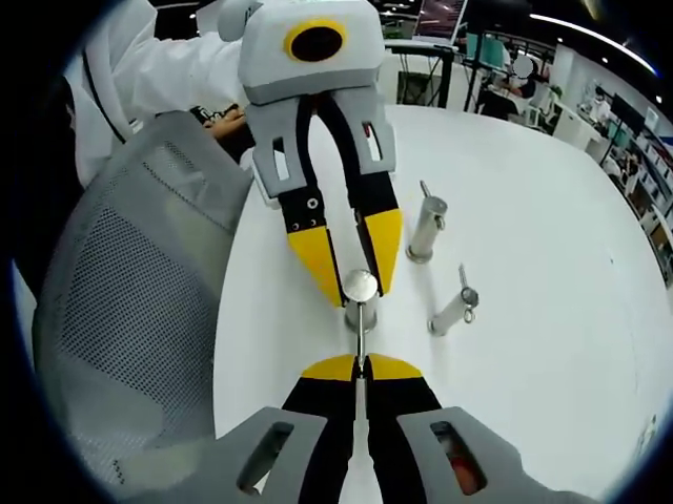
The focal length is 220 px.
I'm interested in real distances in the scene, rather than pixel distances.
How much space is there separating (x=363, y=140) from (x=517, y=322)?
202 mm

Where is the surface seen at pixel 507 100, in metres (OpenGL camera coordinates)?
(1.496, 1.496, -1.318)

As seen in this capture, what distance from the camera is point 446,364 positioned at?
0.149m

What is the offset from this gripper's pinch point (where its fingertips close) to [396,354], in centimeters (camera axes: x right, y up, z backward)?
(3.2, -1.3, -3.2)

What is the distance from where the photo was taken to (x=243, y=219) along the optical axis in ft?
0.798

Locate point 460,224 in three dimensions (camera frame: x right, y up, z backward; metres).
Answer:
(0.122, 0.037, -0.226)

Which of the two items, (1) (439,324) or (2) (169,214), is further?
(2) (169,214)

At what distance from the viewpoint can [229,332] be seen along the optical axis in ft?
0.559

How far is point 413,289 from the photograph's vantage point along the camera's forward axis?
18.7 centimetres

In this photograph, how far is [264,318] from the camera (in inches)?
6.99

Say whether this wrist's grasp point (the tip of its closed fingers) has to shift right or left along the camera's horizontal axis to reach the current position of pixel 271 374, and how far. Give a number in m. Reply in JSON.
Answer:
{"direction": "left", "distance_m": 0.066}

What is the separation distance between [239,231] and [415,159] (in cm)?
26.1

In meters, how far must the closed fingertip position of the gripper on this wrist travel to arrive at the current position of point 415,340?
0.061

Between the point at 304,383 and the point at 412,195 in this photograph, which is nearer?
the point at 304,383

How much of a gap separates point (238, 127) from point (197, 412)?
93.2cm

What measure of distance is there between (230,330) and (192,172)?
18.9 centimetres

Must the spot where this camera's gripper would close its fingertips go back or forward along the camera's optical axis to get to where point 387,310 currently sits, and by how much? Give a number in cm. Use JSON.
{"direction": "forward", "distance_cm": 5.3}

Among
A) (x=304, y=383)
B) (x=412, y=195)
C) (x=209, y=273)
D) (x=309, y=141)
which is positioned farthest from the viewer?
(x=309, y=141)

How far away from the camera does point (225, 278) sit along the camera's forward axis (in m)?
0.201

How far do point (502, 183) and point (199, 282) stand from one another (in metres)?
0.426

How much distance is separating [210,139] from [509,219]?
0.404m

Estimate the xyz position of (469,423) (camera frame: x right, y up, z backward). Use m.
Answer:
(0.035, -0.049, -0.044)

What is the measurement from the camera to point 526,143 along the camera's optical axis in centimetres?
37.0

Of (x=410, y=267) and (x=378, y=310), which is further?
(x=410, y=267)

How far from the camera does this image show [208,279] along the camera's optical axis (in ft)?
0.709

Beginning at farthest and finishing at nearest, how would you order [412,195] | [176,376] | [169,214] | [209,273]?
[412,195]
[209,273]
[169,214]
[176,376]

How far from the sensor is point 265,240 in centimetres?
22.4
